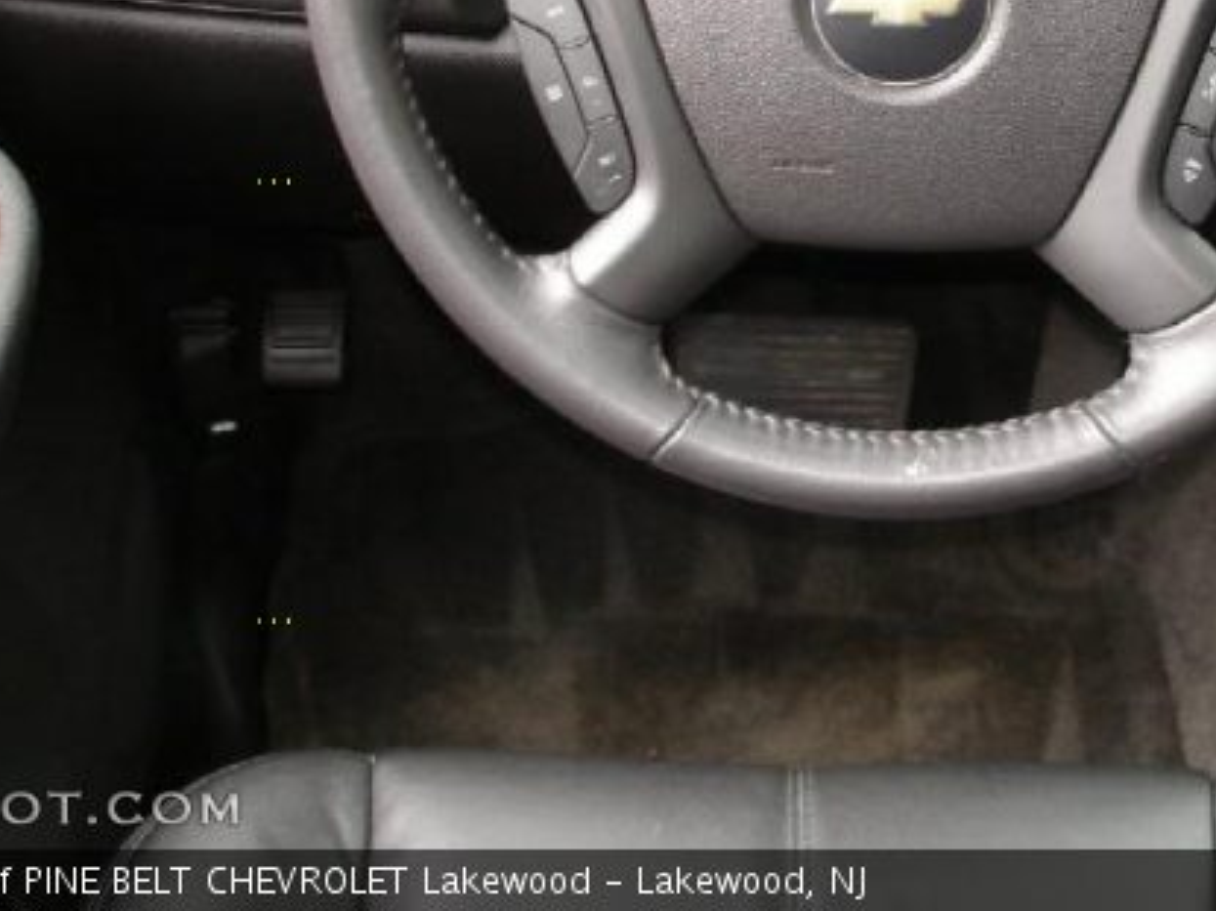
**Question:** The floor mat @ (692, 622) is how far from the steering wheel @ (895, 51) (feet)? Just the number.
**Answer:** 2.1

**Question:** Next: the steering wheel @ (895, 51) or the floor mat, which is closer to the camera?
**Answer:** steering wheel

